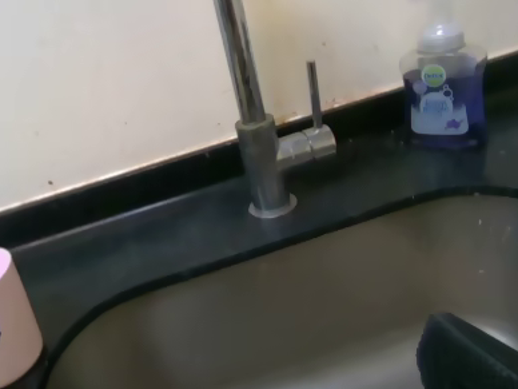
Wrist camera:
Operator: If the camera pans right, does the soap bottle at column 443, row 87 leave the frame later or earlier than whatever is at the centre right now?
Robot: later
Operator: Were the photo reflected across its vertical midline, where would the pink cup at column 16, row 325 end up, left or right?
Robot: right
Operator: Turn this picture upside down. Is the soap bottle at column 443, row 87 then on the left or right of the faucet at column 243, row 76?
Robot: left
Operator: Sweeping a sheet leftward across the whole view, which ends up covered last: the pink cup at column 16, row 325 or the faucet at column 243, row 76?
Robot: the pink cup
